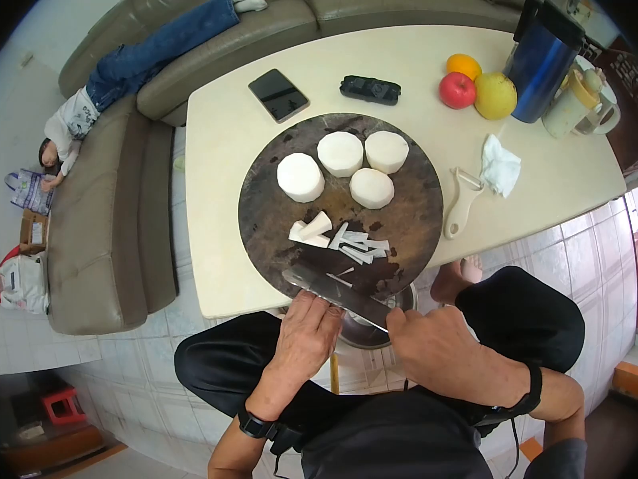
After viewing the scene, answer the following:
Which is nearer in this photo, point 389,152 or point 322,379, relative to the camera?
point 389,152

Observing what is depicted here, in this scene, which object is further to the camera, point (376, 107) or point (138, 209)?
point (138, 209)

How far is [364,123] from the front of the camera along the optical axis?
1.183 feet

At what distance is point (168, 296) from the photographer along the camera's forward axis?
82.4cm

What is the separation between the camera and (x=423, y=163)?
1.089 feet

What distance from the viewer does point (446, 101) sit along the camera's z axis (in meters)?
0.362

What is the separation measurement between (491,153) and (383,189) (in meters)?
0.244

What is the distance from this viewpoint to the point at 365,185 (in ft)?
1.021

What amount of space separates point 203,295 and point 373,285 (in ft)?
0.997

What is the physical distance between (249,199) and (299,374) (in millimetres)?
269

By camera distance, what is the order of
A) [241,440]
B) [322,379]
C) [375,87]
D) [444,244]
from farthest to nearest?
[322,379]
[375,87]
[444,244]
[241,440]

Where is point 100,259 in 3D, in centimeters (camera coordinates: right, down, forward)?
(-71.4, 5.4, 56.2)

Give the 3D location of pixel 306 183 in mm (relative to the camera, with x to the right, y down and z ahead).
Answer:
(-17, -76, 328)

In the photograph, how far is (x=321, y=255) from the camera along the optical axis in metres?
0.340

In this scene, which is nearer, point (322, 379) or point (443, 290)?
point (443, 290)

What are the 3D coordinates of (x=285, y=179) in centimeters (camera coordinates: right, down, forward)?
(-4.6, -8.2, 32.8)

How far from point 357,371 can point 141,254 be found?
892mm

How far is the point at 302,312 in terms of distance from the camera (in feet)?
0.938

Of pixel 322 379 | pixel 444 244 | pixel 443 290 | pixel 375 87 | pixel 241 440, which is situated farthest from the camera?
pixel 322 379

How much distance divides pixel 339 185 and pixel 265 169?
0.124 m

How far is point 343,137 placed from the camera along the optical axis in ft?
1.054

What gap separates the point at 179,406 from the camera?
0.860 meters

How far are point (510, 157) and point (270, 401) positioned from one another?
0.558m
